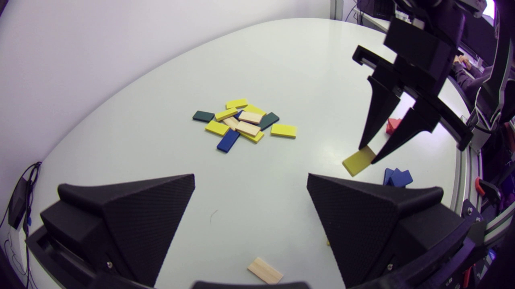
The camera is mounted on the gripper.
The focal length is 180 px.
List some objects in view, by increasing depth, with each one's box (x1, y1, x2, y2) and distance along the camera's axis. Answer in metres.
light wooden block: [247, 257, 283, 285], 0.165 m
blue block: [389, 168, 413, 187], 0.194 m
red block: [386, 118, 402, 135], 0.254 m
blue block: [217, 129, 240, 153], 0.302 m
light wooden block: [236, 121, 260, 137], 0.302 m
light wooden block: [239, 111, 263, 124], 0.319 m
dark green block: [258, 112, 279, 131], 0.321 m
light wooden block: [222, 116, 239, 130], 0.329 m
dark green block: [193, 111, 214, 122], 0.345 m

